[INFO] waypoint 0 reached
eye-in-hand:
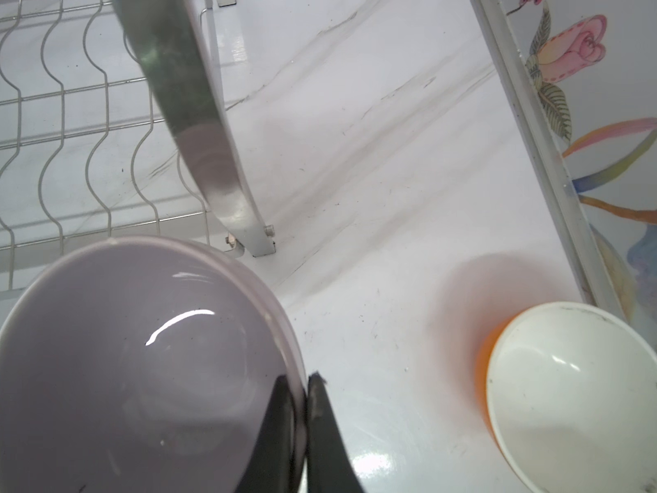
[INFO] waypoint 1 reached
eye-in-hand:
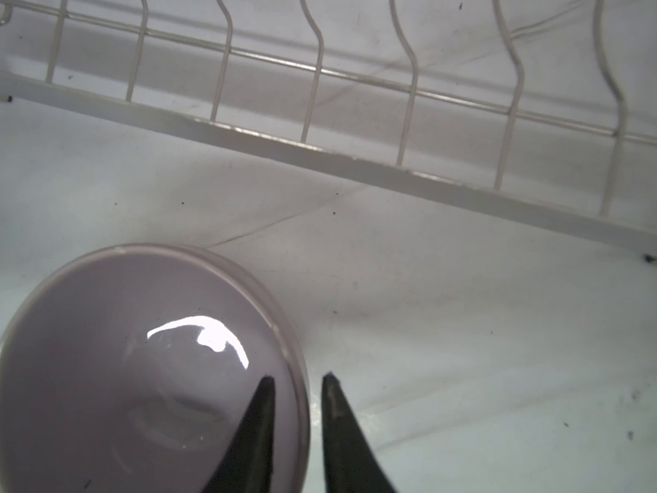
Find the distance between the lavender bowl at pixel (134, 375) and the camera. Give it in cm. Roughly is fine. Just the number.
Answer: 13
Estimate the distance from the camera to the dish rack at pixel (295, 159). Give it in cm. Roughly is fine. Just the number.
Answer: 15
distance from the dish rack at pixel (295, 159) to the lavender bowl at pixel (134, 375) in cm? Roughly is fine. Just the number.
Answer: 13
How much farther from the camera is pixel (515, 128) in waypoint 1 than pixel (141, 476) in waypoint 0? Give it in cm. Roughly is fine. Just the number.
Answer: 4
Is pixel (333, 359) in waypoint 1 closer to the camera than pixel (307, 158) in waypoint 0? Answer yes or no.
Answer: yes
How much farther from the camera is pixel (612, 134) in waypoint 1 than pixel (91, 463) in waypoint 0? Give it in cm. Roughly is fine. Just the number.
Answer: 5
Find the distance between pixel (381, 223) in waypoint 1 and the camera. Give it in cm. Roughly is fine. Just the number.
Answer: 15
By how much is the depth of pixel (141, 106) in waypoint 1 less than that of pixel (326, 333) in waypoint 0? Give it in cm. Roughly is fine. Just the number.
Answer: 10
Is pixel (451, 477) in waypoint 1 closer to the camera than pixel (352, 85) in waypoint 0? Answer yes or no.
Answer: yes
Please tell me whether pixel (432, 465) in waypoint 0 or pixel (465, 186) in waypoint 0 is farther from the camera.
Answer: pixel (465, 186) in waypoint 0
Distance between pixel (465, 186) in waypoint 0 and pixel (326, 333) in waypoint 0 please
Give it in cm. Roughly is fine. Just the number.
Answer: 18
